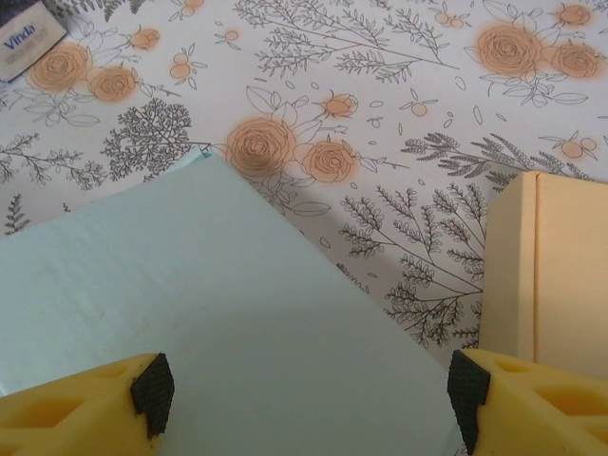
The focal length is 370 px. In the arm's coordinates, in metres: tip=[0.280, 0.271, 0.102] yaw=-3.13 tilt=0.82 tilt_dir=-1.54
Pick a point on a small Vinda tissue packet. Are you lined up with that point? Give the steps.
Small Vinda tissue packet: pixel (30, 30)
Spot straight below the gripper: (313, 370)
Gap right in the image ≈ -0.170 m
Gap up in the image ≈ 0.200 m
Image right, in the arm's axes = (cos(yaw), sin(yaw)) = (cos(-3.13), sin(-3.13)) = (-1.000, -0.012)
Image up, in the arm's axes = (-sin(yaw), cos(yaw)) = (0.012, -1.000)
Move = gap right × image right + gap up × image up = -0.170 × (-1.000, -0.012) + 0.200 × (0.012, -1.000) = (0.172, -0.198) m
Goal = tip + move = (0.280, 0.271) + (0.172, -0.198) = (0.452, 0.073) m
Distance to move = √(0.172² + (-0.198)²) = 0.262 m
Lined up (within 0.02 m)? 0.262 ≥ 0.02, so no
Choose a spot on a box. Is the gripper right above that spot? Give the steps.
Box: pixel (545, 290)
Spot straight below the gripper: (313, 370)
Gap right in the image ≈ 0.092 m
Gap up in the image ≈ 0.028 m
Image right, in the arm's axes = (cos(yaw), sin(yaw)) = (cos(-3.13), sin(-3.13)) = (-1.000, -0.012)
Image up, in the arm's axes = (-sin(yaw), cos(yaw)) = (0.012, -1.000)
Move = gap right × image right + gap up × image up = 0.092 × (-1.000, -0.012) + 0.028 × (0.012, -1.000) = (-0.092, -0.029) m
Goal = tip + move = (0.280, 0.271) + (-0.092, -0.029) = (0.188, 0.242) m
Distance to move = √((-0.092)² + (-0.029)²) = 0.096 m
Lined up (within 0.02 m)? 0.096 ≥ 0.02, so no
